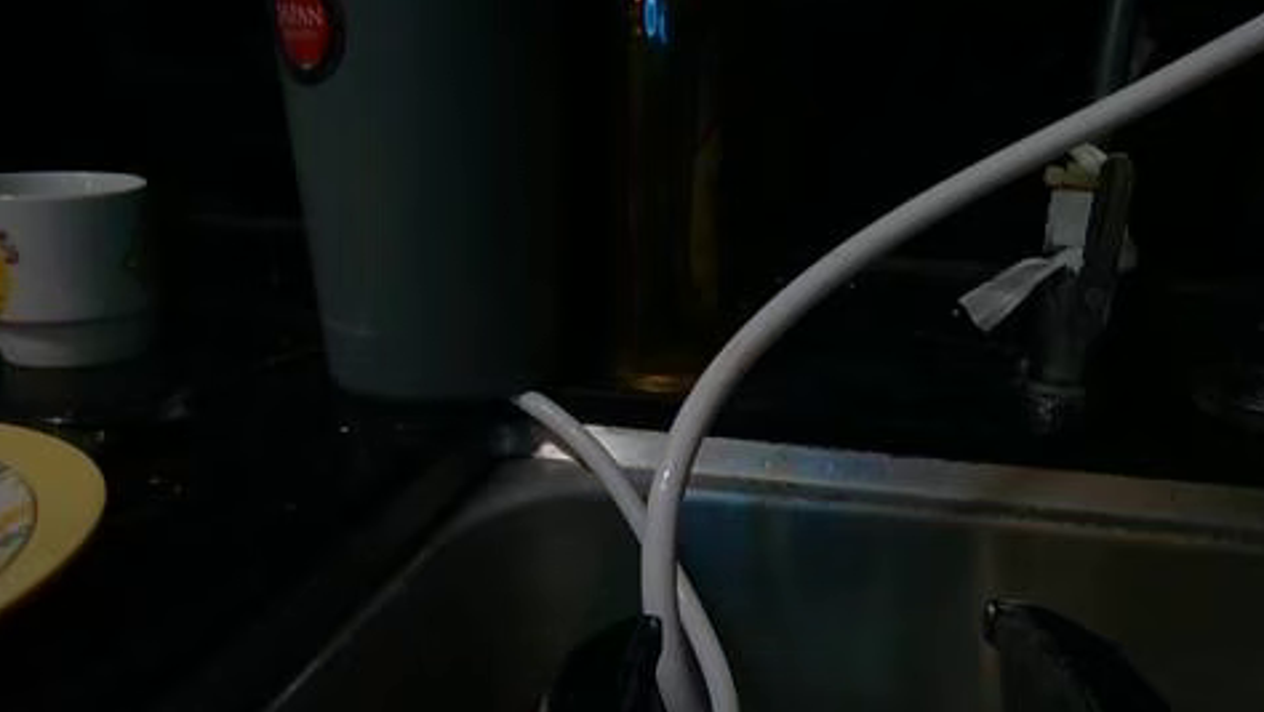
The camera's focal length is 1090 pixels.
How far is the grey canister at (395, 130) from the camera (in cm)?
44.2
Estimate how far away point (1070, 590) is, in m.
0.47
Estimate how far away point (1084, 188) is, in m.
0.45
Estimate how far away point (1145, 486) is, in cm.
46.7
